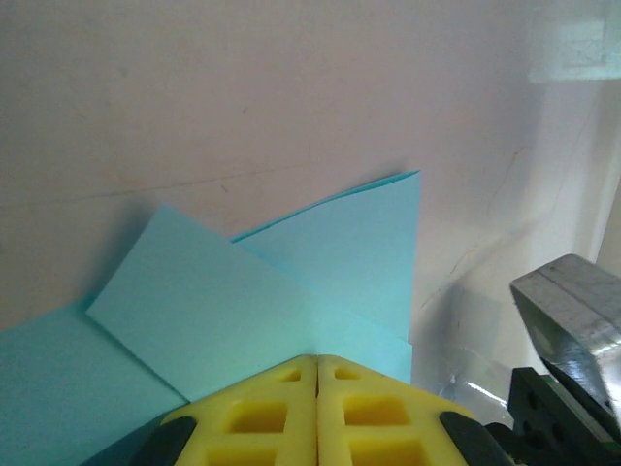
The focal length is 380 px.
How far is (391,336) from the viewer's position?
120 millimetres

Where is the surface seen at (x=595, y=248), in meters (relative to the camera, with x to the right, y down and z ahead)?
(0.344, 0.019, 0.457)

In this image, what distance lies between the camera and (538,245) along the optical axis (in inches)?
9.41

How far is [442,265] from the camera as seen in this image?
137 millimetres

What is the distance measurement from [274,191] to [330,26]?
1.30 inches

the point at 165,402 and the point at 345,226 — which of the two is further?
the point at 345,226

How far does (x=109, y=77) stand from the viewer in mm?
47

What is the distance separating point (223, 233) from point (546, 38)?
0.167m

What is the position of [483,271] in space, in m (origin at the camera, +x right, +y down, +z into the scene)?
(0.078, 0.018, 0.172)

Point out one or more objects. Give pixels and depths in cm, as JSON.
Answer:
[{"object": "paper", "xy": [291, 291], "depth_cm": 8.1}]

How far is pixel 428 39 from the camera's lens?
0.096 metres

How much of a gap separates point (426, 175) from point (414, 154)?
0.035ft

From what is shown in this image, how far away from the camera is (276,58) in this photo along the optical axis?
65mm

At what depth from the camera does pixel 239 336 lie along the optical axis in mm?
74

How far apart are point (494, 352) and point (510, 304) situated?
3.1cm

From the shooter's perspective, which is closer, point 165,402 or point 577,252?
point 165,402

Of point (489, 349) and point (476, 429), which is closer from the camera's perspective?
point (476, 429)

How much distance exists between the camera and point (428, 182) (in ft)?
0.374
